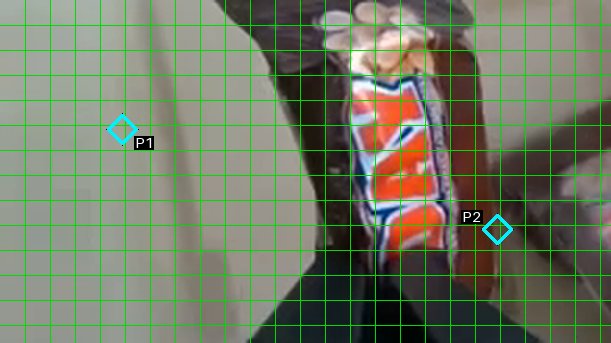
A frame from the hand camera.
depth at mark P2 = 0.178 m
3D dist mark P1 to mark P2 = 0.095 m
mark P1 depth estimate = 0.190 m
